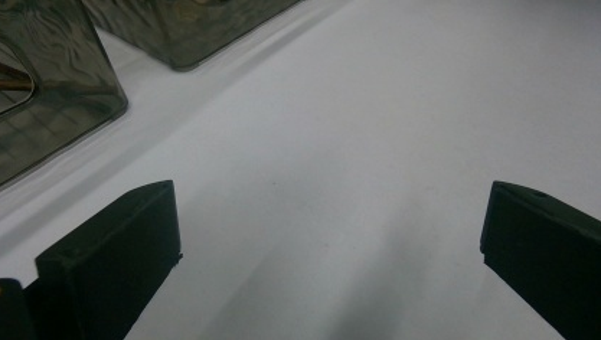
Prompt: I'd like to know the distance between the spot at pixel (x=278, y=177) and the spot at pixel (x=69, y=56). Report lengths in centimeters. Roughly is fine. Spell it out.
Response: Eleven centimetres.

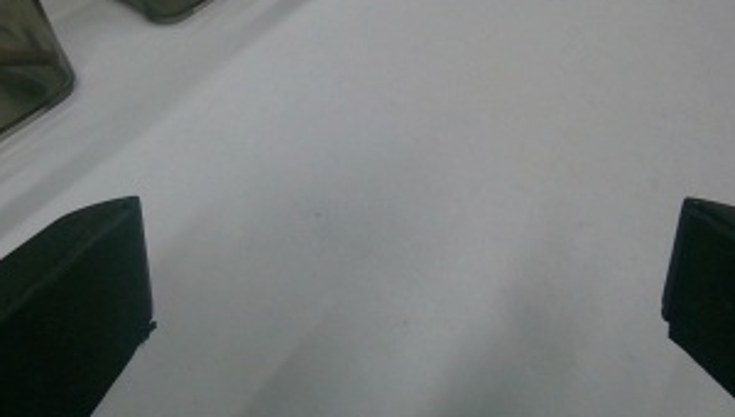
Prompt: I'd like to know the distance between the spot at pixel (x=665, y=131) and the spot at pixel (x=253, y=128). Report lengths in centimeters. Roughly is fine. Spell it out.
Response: Fourteen centimetres.

